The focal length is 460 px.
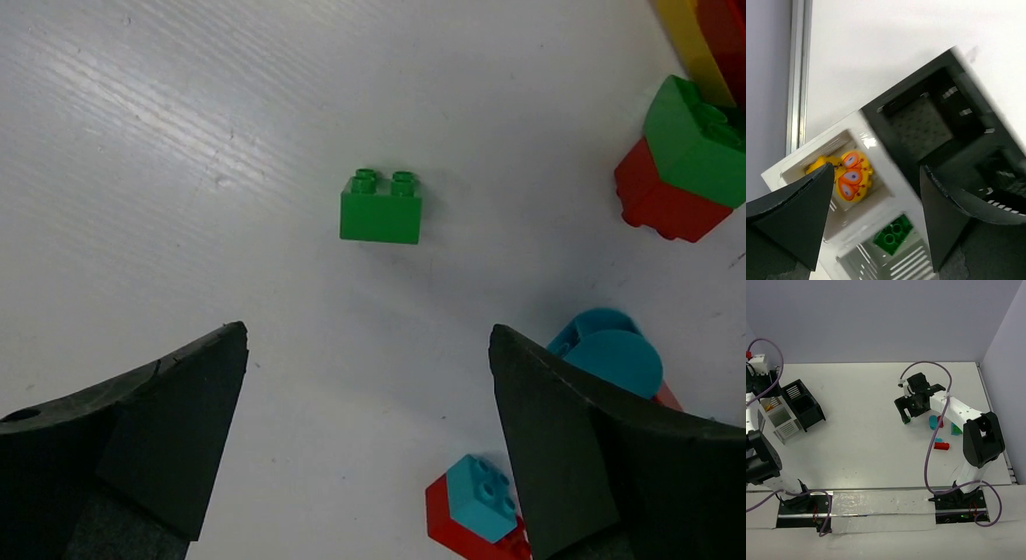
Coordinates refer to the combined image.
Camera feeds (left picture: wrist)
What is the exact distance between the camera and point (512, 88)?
0.19m

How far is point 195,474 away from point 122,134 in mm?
159

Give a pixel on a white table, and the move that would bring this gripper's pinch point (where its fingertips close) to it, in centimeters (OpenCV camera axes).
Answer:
(176, 140), offset (-8.6, -7.9, 5.2)

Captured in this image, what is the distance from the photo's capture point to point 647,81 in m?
0.18

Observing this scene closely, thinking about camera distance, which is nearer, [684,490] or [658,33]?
[684,490]

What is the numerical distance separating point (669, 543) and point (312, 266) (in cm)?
18.2

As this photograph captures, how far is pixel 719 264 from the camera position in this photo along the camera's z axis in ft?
0.70

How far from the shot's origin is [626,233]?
20.9 cm

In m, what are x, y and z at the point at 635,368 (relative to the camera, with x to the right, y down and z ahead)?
(0.109, 0.039, 0.195)

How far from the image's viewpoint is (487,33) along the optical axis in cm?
17.9

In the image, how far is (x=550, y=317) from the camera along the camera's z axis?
8.97 inches

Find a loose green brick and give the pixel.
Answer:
(382, 210)

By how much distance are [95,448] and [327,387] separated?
0.597 ft

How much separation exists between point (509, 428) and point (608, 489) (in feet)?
0.18

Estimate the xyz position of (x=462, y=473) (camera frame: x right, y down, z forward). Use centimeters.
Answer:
(4.5, 11.1, 25.9)

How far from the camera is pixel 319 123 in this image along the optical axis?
0.641 feet

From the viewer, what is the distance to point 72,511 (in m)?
0.07

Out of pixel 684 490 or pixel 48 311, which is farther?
pixel 48 311

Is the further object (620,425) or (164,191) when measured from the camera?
(164,191)
